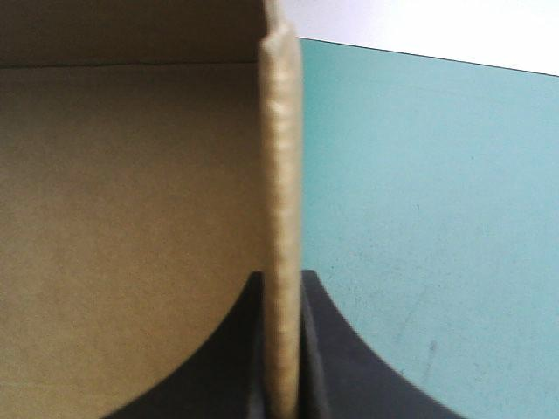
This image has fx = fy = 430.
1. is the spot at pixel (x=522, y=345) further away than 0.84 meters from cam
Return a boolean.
False
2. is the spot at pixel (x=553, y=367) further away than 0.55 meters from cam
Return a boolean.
False
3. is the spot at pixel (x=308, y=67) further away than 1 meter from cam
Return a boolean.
False
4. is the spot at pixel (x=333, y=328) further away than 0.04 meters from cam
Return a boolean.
True
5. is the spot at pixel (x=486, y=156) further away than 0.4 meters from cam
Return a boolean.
True
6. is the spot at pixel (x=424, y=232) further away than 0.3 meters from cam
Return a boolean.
True
